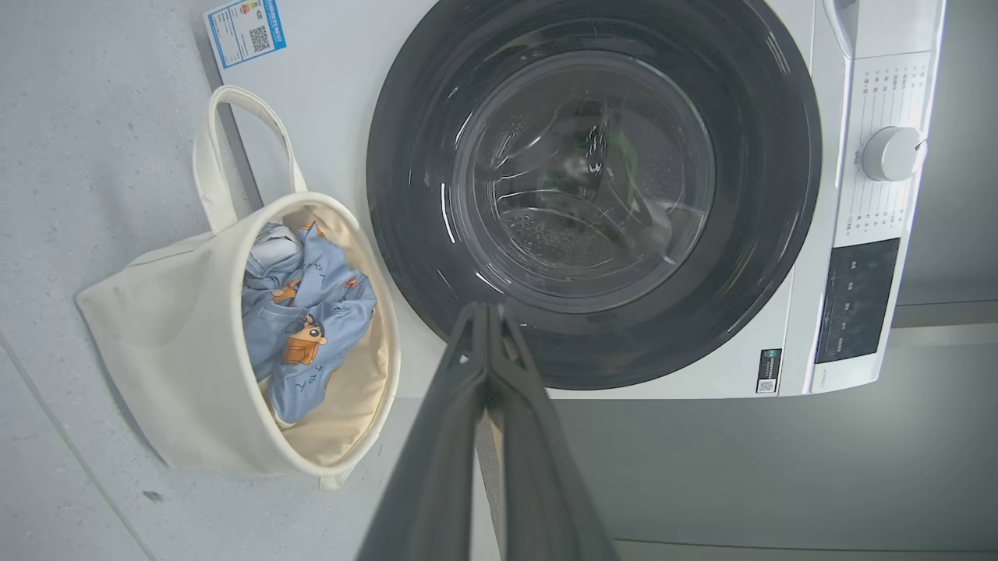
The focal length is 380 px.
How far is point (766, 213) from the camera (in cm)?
38.3
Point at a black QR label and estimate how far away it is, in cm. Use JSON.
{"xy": [258, 33], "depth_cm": 48.0}
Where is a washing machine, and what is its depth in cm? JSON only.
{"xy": [625, 166], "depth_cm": 46.4}
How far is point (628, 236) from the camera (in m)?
0.487
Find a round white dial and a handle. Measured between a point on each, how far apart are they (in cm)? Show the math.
Round white dial: pixel (895, 146), depth ~ 36.4 cm
Handle: pixel (209, 176), depth ~ 33.2 cm
Gap in the image plane ~ 66.4 cm
Depth gap = 36.4 - 33.2 = 3.2 cm
Total distance = sqrt(gap in the image plane**2 + depth gap**2) = sqrt(66.4**2 + 3.2**2) = 66.5 cm
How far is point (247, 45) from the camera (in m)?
0.487
